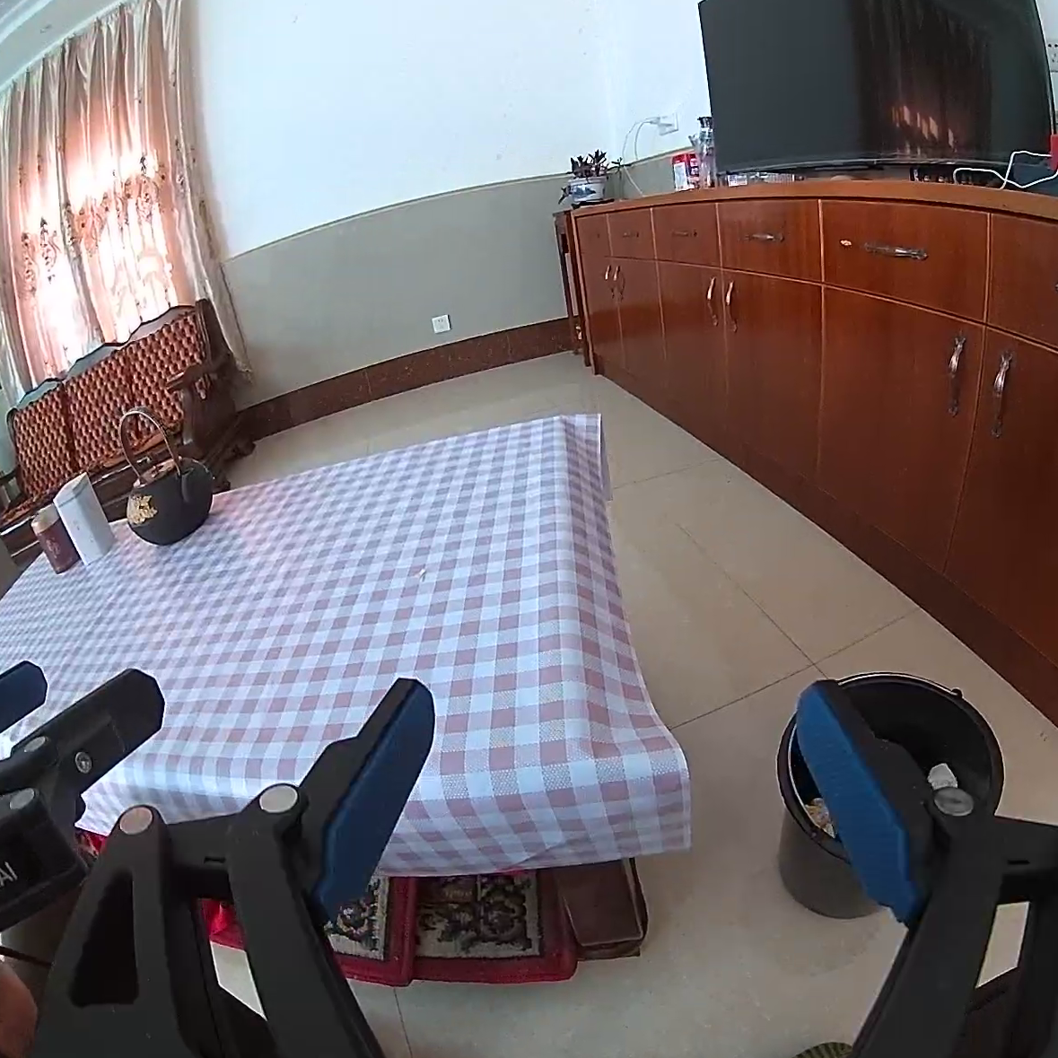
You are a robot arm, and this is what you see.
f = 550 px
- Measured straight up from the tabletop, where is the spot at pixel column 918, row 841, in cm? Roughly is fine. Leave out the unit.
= 16
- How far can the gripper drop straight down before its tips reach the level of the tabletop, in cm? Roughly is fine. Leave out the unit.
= 14
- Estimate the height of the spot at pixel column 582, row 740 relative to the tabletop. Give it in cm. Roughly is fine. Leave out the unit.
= 0
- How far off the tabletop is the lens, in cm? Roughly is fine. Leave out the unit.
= 24
